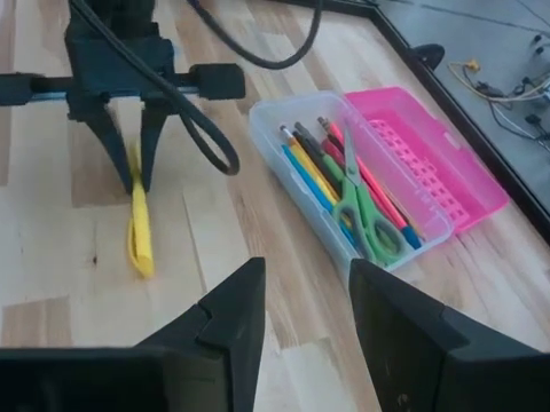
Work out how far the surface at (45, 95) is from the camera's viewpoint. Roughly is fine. Approximately 0.28 m.
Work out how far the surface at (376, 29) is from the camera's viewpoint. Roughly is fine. Approximately 0.71 m.
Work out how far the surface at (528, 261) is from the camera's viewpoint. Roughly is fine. Approximately 0.45 m.
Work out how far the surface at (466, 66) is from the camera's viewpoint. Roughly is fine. Approximately 3.02 m.
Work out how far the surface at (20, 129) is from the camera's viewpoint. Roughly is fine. Approximately 0.32 m.
